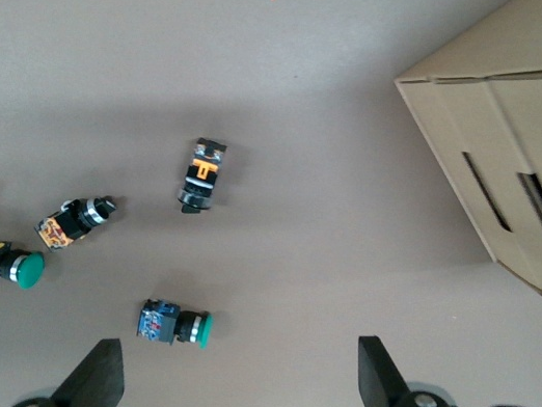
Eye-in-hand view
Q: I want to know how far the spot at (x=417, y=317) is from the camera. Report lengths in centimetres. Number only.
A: 48.0
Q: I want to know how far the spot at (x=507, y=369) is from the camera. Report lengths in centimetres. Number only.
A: 50.5
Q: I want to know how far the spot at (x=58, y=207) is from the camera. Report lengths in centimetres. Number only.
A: 42.8
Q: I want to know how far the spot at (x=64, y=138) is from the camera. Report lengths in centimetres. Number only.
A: 40.9
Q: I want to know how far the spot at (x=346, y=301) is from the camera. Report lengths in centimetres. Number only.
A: 47.1
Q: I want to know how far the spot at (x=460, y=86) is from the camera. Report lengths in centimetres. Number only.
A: 28.0
